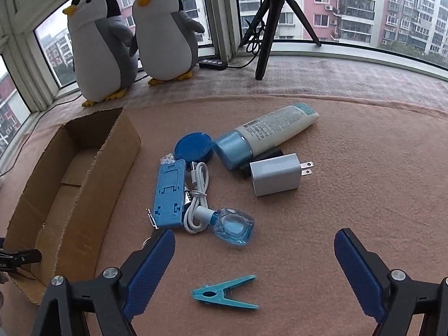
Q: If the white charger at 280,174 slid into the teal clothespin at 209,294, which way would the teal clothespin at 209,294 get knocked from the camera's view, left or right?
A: left
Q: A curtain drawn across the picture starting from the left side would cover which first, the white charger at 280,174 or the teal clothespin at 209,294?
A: the teal clothespin
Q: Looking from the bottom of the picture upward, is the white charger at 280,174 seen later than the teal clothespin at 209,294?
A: yes
